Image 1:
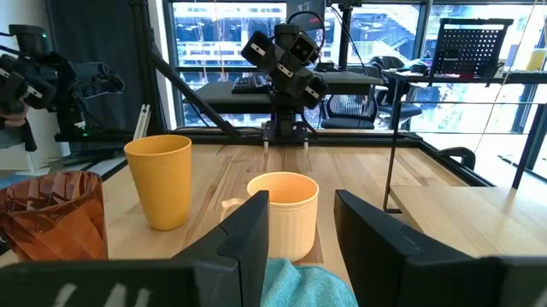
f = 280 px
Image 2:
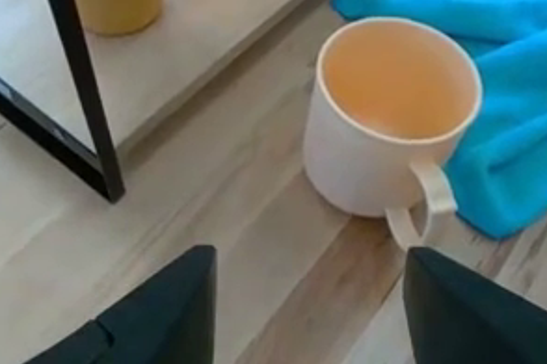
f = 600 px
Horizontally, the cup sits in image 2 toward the right.
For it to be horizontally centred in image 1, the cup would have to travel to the right.
